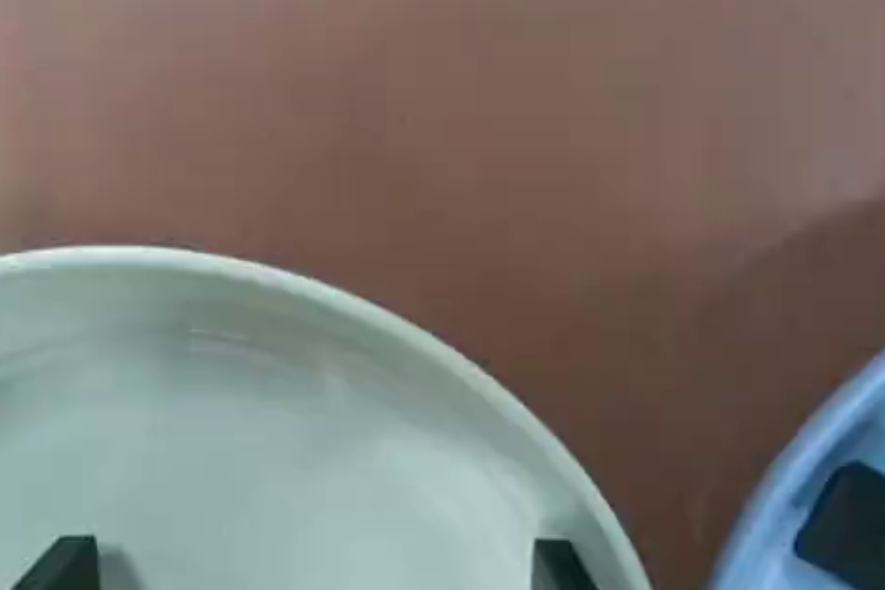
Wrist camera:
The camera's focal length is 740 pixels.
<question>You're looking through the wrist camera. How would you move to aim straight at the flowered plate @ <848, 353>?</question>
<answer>not in view</answer>
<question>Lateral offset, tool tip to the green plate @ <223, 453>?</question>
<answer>0.7 inches to the left</answer>
